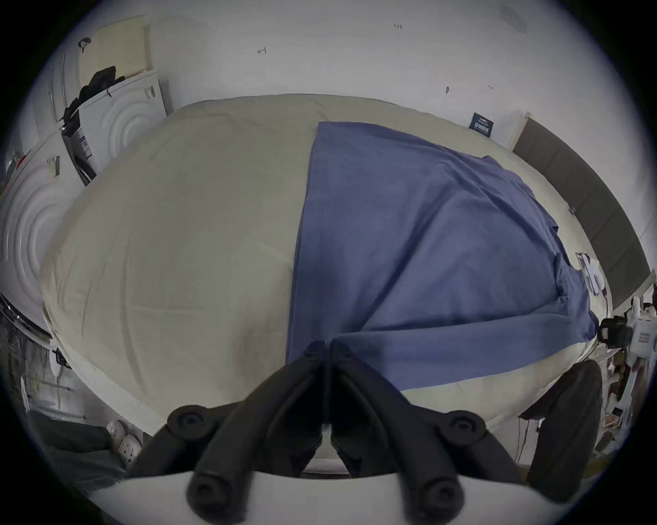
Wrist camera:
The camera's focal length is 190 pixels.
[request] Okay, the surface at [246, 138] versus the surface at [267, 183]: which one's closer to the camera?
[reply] surface at [267, 183]
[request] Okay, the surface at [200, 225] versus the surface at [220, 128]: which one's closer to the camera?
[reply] surface at [200, 225]
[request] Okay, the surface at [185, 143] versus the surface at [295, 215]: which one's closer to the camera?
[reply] surface at [295, 215]
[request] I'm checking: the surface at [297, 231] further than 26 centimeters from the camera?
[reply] No
